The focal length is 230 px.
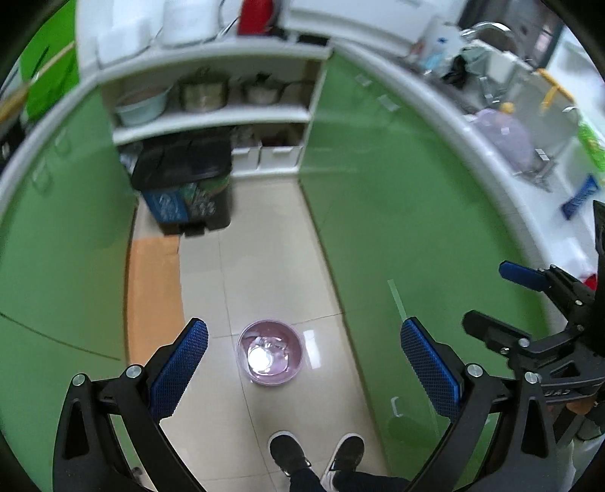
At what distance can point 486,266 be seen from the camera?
30.0cm

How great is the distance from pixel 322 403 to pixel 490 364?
671mm

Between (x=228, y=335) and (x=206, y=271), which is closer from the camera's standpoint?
(x=228, y=335)

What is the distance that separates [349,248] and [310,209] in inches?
17.05

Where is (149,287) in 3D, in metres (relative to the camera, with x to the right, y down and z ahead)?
(-0.687, 0.138, 0.851)

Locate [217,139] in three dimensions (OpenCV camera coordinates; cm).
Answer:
(-36.8, -49.2, 84.0)

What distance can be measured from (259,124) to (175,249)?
2.712ft

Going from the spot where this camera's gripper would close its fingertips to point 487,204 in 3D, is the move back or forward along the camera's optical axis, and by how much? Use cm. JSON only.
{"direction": "forward", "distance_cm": 14.7}

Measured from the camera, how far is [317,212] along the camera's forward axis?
3.520 feet

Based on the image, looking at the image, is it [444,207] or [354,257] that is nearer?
[444,207]

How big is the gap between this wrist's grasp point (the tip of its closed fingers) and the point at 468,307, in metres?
0.38

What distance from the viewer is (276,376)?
76.0 centimetres

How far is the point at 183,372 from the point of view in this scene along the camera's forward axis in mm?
79

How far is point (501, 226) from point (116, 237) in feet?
4.03

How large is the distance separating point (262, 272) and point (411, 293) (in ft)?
2.14

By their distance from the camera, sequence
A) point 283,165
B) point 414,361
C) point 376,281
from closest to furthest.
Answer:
point 414,361 < point 376,281 < point 283,165

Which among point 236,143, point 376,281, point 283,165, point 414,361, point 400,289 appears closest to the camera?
point 414,361

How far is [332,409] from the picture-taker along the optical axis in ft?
2.51

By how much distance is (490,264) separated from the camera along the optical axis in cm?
29.0

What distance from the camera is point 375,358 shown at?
27.91 inches

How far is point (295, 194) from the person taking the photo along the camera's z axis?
4.108ft

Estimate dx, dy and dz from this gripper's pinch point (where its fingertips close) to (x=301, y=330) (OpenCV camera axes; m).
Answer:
(-0.012, 0.264, 0.776)

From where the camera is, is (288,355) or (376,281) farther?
(288,355)

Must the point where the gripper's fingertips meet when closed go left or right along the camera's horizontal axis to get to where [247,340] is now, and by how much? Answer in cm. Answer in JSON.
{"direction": "left", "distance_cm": 20.7}

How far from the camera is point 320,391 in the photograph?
796 mm

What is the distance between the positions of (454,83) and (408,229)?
0.76 meters

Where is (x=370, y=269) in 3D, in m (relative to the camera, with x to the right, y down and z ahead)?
(0.200, 0.040, 0.689)
